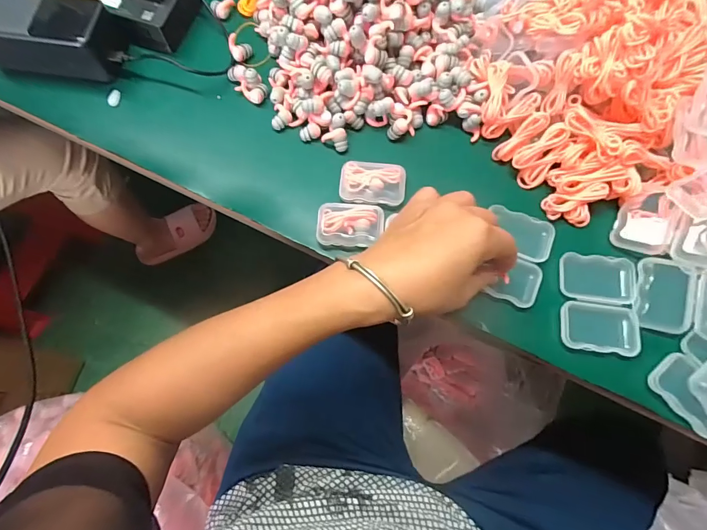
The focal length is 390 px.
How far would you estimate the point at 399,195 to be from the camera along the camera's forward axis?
1.101 ft

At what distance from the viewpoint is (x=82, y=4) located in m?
0.323

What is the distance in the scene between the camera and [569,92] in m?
0.346

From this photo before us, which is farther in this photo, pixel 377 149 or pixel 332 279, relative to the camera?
pixel 377 149

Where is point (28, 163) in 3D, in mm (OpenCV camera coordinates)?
(-522, -162, 581)

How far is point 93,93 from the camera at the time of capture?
0.352 m

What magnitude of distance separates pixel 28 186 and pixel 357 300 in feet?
2.159

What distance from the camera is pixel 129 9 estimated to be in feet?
1.139

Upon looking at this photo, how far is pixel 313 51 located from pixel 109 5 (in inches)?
7.59

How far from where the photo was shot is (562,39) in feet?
1.083

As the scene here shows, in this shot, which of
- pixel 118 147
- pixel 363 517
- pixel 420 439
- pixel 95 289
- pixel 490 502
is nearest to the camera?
pixel 363 517

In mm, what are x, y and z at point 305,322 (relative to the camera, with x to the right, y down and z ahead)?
(-30, 35, 237)

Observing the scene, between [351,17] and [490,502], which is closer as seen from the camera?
[351,17]

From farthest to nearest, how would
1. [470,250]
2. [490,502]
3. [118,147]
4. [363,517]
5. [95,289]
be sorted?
[95,289] → [490,502] → [118,147] → [363,517] → [470,250]

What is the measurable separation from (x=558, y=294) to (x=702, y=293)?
98 mm

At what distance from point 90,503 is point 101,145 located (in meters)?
0.299

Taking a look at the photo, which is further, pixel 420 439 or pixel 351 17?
pixel 420 439

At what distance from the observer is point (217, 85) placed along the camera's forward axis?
14.33 inches

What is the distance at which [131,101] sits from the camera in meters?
0.360

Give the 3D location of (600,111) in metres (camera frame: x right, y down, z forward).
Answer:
(0.205, -0.129, 0.350)

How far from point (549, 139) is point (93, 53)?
403mm

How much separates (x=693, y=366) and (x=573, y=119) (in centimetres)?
20.5

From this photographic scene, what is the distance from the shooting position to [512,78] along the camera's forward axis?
1.175 ft
